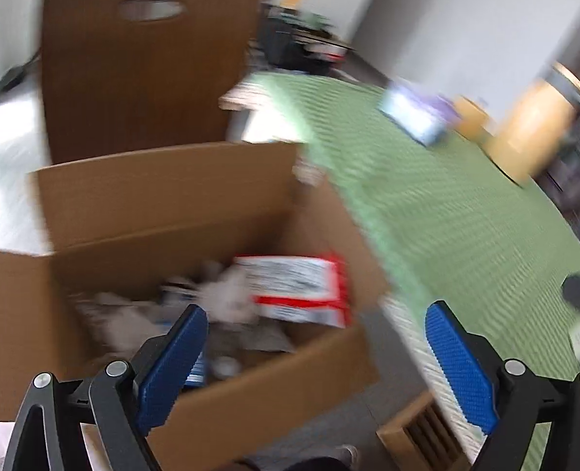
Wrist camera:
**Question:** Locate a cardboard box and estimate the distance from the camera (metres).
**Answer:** <265, 390>, 0.240 metres

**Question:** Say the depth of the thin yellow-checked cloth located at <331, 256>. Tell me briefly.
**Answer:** The camera can't see the thin yellow-checked cloth from here.

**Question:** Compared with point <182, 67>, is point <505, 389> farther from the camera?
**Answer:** No.

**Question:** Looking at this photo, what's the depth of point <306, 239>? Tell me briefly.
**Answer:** About 0.364 metres from the camera.

